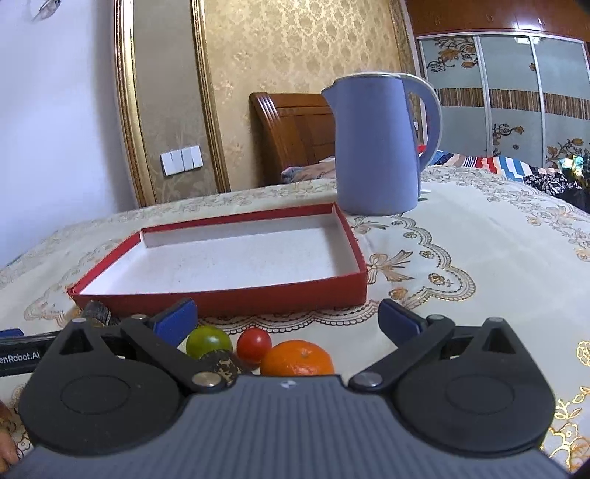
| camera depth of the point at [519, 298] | 182 millimetres. |
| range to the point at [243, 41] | 1148 millimetres. |
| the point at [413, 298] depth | 221 millimetres. |
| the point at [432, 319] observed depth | 85 millimetres. |
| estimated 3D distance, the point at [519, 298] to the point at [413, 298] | 110 millimetres. |
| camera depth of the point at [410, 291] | 231 millimetres. |
